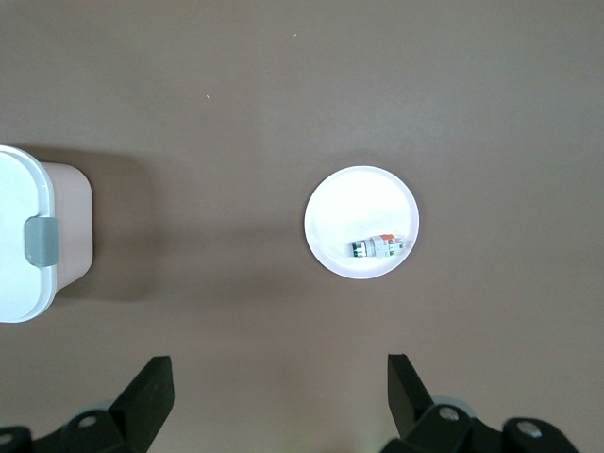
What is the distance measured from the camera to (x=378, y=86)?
0.57 metres

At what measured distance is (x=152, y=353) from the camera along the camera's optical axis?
65.5 centimetres

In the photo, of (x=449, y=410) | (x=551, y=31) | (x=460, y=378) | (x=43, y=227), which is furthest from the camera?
(x=460, y=378)

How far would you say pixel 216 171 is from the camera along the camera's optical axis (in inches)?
23.68

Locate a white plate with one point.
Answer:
[330, 212]

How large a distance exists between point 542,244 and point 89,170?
765 millimetres

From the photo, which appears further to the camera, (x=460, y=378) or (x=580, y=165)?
(x=460, y=378)

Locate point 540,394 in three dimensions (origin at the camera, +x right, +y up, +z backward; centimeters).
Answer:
(41.8, -29.4, -64.0)

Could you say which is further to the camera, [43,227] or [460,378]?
[460,378]

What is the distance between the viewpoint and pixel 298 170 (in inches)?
23.46

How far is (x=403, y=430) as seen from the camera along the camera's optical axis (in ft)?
0.42

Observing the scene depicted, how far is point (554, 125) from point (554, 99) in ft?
0.13

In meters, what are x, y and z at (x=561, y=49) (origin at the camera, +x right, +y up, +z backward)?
(0.393, 0.273, -0.554)

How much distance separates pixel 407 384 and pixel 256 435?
2.147 feet

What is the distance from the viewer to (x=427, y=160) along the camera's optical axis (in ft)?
1.92

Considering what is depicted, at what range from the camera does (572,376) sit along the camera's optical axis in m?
0.63

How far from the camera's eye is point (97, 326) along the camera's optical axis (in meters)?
0.65

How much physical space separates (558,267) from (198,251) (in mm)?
605
